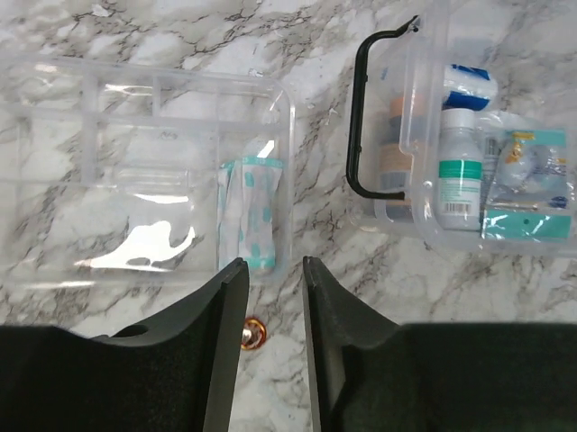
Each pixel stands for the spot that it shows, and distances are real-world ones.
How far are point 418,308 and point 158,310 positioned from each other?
0.227m

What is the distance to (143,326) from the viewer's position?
0.078 m

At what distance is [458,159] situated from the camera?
0.281 metres

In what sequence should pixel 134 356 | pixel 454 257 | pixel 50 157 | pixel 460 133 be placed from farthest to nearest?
pixel 454 257 > pixel 460 133 > pixel 50 157 > pixel 134 356

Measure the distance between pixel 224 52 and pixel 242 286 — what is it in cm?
22.6

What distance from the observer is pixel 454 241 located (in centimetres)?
19.1

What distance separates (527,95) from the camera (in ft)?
1.134

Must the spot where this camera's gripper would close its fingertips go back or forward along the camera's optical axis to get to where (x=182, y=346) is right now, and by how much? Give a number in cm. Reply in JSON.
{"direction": "back", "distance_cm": 8.8}

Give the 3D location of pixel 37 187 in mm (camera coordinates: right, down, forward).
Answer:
(-185, -24, 254)

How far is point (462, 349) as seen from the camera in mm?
32

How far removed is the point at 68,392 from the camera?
0.111 feet

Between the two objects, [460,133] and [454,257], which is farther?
[454,257]

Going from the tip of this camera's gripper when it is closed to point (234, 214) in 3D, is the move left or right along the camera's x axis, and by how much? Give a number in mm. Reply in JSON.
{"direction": "left", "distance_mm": 38}

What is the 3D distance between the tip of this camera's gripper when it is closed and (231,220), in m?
0.139

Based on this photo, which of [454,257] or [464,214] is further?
[454,257]

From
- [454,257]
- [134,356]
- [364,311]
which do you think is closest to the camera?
[134,356]

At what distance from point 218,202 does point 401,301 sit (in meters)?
0.185

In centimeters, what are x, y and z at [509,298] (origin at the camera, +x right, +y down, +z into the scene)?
(21.6, 7.7, 34.7)

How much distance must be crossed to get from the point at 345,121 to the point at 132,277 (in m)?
0.216

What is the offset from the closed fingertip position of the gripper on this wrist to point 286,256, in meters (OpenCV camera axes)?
(0.003, 0.011, 0.147)

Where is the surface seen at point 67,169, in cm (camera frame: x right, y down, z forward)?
(-16.6, -3.8, 25.8)

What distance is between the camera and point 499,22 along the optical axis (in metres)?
0.337

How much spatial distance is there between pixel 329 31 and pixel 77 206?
0.248 metres

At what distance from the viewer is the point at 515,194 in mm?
295

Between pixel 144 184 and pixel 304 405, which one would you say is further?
pixel 304 405

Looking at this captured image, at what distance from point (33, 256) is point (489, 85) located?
1.260ft

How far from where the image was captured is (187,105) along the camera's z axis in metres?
0.276
